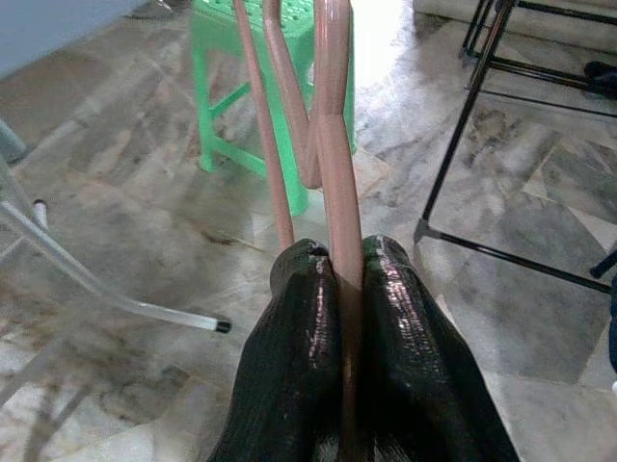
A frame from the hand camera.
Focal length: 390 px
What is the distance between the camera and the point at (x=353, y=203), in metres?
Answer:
Around 0.077 m.
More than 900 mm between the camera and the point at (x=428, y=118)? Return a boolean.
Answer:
True
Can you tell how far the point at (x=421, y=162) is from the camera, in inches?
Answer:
Around 42.9 in.
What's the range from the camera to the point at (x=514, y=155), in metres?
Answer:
Around 1.116 m.
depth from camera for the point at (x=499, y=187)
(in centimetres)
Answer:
Around 104.7 cm.
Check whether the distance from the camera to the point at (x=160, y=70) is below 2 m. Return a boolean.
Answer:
True
